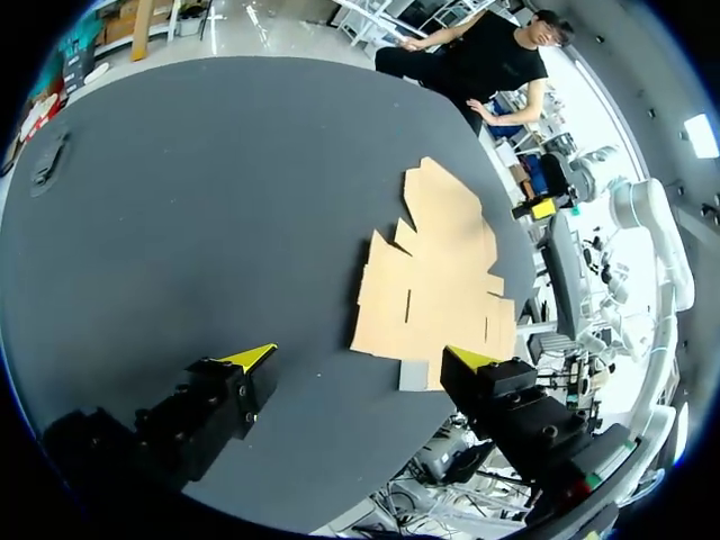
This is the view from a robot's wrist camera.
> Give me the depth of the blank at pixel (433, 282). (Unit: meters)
Roughly 0.327 meters.
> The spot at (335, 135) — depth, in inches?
It's roughly 12.0 inches from the lens.
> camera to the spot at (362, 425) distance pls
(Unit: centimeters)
The camera is 21.9 centimeters from the spot at (362, 425).
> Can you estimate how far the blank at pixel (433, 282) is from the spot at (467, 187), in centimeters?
Around 27.8 centimeters, point to point.
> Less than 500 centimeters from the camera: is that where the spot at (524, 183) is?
Yes.
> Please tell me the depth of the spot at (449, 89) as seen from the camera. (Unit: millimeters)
Somewhere near 895 millimeters.
